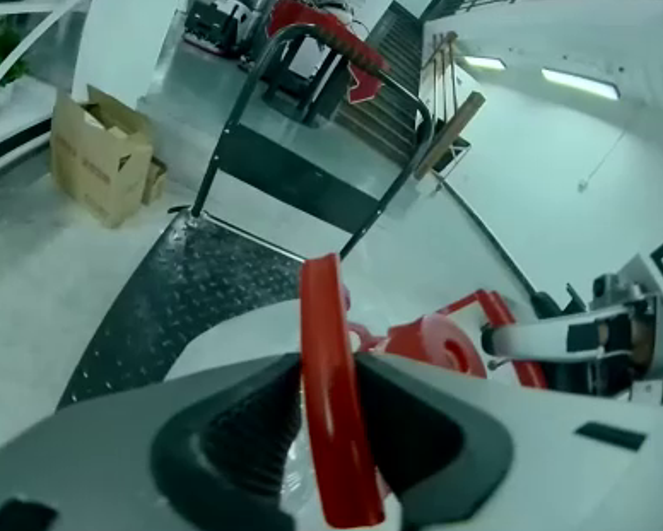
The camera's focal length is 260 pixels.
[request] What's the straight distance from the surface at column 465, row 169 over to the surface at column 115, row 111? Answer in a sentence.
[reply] The distance separating the surface at column 465, row 169 and the surface at column 115, row 111 is roughly 456.2 cm.
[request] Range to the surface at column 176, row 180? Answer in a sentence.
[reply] The camera sees the surface at column 176, row 180 at a depth of 102.0 cm.
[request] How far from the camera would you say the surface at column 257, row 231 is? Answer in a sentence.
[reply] In this image, the depth of the surface at column 257, row 231 is roughly 114.9 cm.
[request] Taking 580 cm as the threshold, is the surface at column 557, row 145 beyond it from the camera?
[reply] no
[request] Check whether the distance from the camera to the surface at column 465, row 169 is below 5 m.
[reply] yes
